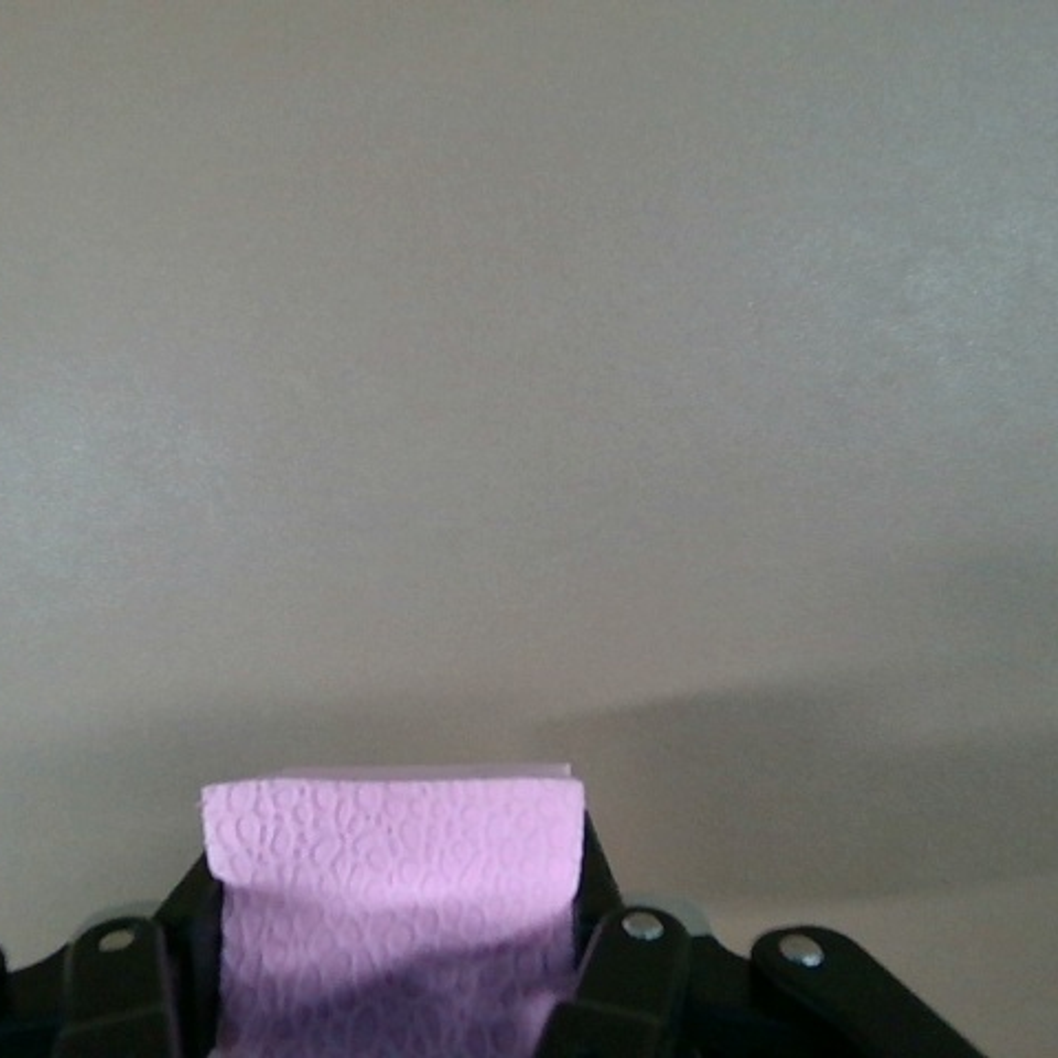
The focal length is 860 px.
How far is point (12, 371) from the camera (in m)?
0.300
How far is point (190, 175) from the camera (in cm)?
28.6
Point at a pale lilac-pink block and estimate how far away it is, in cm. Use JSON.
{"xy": [400, 926], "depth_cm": 12.7}
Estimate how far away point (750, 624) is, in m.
0.263
